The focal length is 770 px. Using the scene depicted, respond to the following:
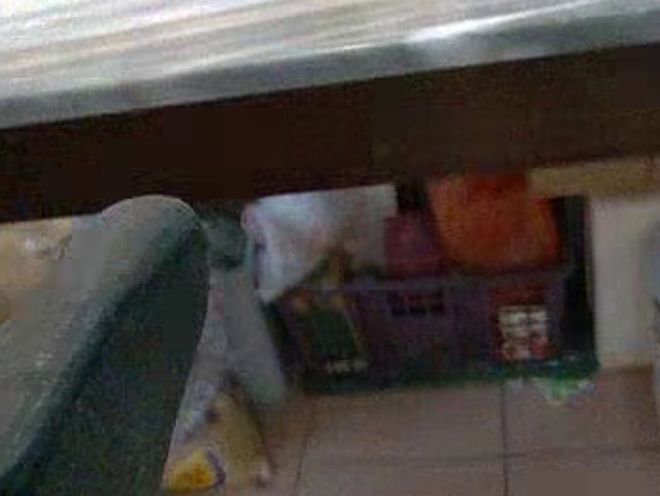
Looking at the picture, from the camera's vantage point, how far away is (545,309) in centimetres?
98.8

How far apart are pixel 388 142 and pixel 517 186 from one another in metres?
0.607

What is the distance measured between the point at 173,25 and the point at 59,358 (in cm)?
37.9

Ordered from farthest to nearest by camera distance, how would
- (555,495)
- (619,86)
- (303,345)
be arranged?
(303,345), (555,495), (619,86)

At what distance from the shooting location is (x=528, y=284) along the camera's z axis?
0.966 meters

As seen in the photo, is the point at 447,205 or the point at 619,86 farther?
the point at 447,205

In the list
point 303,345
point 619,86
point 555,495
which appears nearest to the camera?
point 619,86

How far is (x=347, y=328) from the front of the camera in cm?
108.7

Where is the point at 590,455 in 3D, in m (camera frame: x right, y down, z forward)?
(0.337, 0.266, 0.978)

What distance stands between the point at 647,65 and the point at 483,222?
0.647 metres

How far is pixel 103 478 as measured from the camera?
7.3 cm

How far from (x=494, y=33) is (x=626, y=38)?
57 millimetres

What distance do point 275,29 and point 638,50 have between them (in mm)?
172

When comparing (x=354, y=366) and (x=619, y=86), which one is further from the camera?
(x=354, y=366)

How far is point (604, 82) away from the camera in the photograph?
33.3 cm

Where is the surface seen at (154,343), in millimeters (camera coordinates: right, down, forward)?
(-18, 10, 84)

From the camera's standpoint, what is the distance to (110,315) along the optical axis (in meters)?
0.074

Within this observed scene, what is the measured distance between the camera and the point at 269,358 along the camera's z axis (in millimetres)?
1097

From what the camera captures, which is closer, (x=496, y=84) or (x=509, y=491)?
(x=496, y=84)

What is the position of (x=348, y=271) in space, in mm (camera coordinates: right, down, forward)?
(29, 31, 1063)

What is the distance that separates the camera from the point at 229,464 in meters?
1.052

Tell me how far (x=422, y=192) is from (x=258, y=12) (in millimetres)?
637

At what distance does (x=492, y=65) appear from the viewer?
0.335 m
